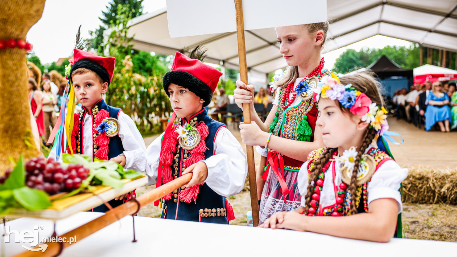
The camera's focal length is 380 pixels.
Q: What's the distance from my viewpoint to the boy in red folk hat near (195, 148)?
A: 1.51 m
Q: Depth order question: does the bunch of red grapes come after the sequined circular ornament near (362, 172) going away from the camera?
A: no
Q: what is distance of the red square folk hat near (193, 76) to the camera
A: 1.52 m
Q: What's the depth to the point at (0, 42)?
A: 0.92 m
